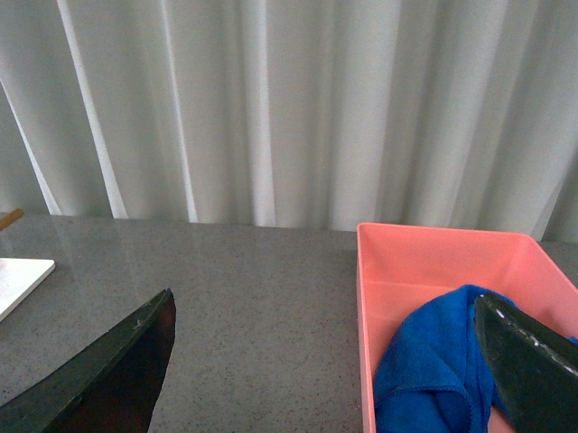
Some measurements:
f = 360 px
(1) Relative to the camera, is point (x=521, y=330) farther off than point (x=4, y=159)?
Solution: no
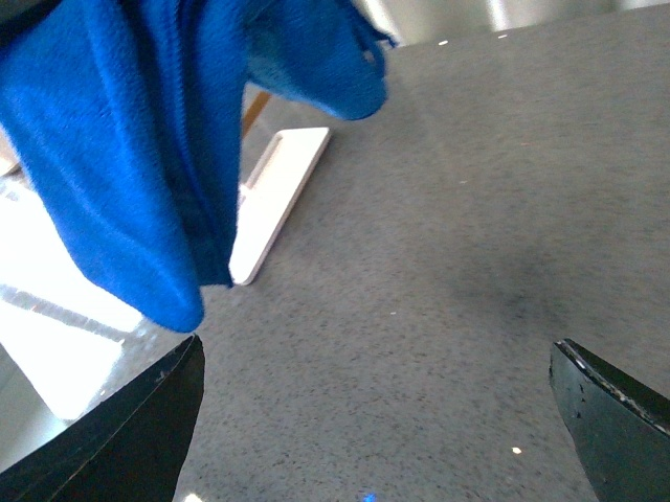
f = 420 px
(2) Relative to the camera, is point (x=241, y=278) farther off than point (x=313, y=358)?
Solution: yes
